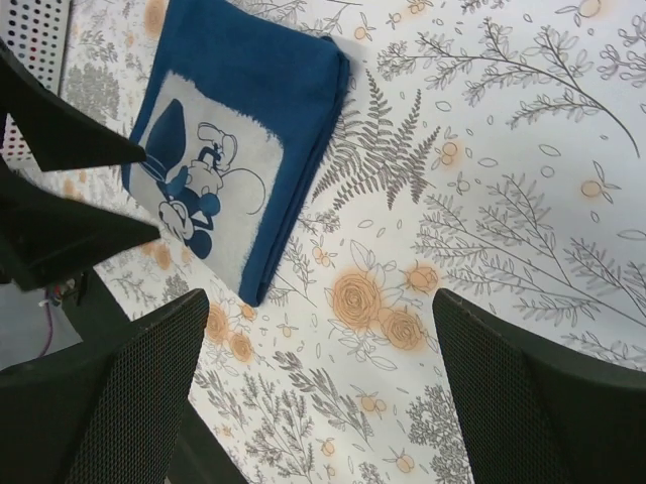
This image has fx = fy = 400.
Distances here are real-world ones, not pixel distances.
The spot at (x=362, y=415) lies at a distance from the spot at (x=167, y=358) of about 22.4cm.
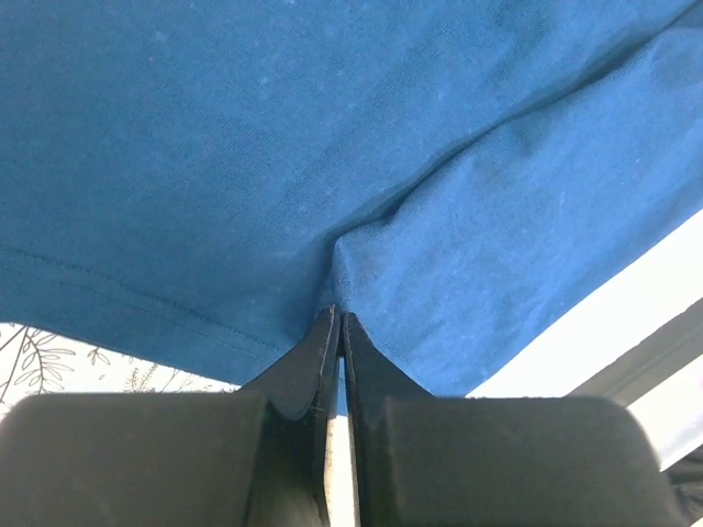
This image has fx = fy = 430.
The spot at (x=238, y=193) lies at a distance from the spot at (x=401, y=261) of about 7.1cm.
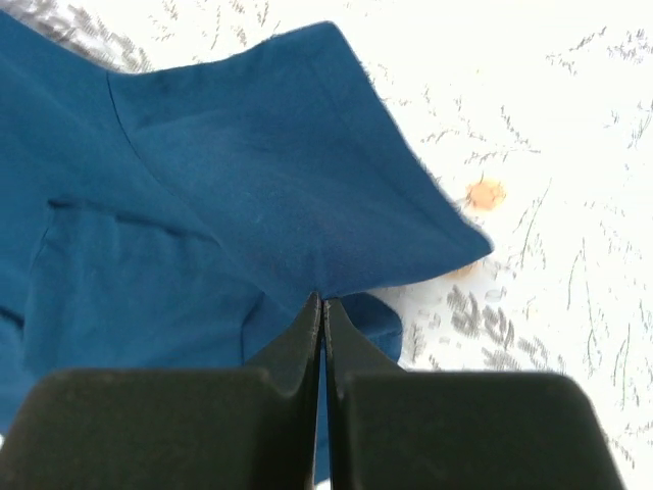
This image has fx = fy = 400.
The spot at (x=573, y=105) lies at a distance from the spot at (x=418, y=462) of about 23.9cm.
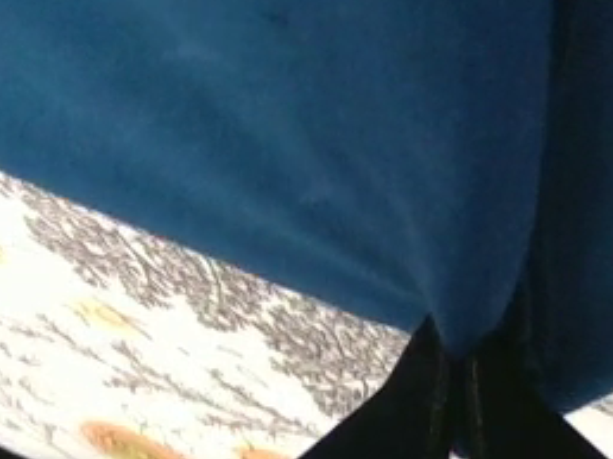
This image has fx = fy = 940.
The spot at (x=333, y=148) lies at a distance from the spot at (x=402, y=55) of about 2.4cm.
